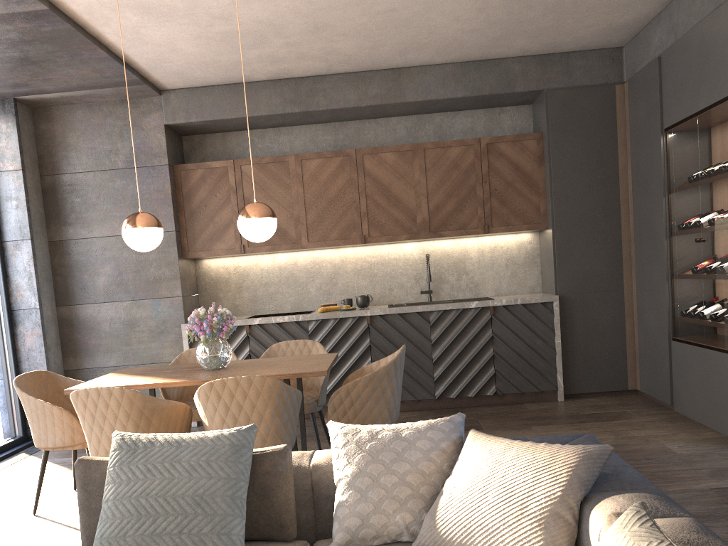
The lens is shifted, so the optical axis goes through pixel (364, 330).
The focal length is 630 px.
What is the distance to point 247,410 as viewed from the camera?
303 cm

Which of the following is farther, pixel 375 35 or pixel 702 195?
pixel 375 35

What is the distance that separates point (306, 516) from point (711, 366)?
3.35 metres

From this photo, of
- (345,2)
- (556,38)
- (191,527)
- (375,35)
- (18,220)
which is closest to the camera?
(191,527)

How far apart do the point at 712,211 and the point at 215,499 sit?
12.5 ft

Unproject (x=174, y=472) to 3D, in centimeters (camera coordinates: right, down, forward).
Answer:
(-63, 47, 208)

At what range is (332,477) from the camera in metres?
2.31

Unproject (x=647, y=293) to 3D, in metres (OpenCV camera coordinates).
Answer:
(2.39, -0.31, 5.29)

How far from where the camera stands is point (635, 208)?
5412mm

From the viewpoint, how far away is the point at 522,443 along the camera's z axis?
204 cm

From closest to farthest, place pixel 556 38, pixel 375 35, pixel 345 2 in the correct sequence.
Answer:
pixel 345 2
pixel 375 35
pixel 556 38

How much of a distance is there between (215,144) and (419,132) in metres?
1.99

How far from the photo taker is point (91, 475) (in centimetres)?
223

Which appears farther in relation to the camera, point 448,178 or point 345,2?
point 448,178

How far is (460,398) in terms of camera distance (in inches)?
224

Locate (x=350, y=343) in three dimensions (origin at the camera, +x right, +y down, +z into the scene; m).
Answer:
(-0.13, 0.11, 5.68)

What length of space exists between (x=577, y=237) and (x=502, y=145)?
1076 mm

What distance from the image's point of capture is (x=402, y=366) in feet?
12.0

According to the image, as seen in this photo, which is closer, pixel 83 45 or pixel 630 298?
pixel 83 45

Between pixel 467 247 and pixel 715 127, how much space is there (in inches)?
96.8

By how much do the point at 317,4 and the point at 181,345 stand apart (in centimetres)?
317

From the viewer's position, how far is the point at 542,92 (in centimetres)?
556

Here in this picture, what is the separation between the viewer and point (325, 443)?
483 cm
